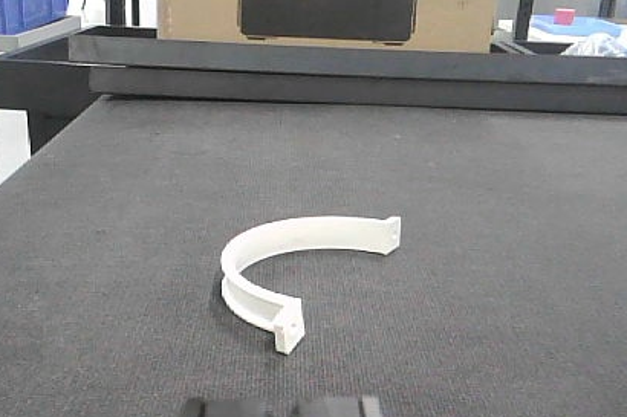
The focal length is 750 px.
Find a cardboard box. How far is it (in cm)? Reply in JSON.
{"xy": [201, 8], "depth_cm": 105.5}
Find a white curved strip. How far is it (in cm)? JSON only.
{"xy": [265, 309], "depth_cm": 45.3}
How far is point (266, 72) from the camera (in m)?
1.059
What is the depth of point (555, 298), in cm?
51.6
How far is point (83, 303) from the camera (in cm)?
49.3
